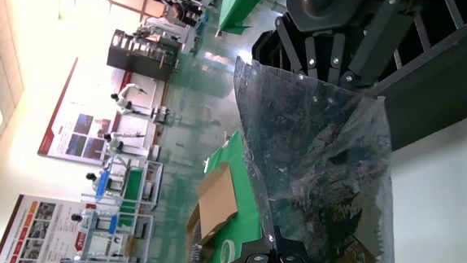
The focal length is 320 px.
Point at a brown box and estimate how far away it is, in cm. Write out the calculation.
Location: (216, 207)
Edges: (202, 250), (227, 164)
Apparent size = √((227 - 202)² + (250 - 164)²) = 90 px
Real size ≈ 32.6 cm
Depth = focal length · real size / apparent size = 320 · 32.6 / 90 = 115.9 cm
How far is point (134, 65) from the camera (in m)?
8.045
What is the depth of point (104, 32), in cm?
824.3
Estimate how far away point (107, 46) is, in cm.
810.0
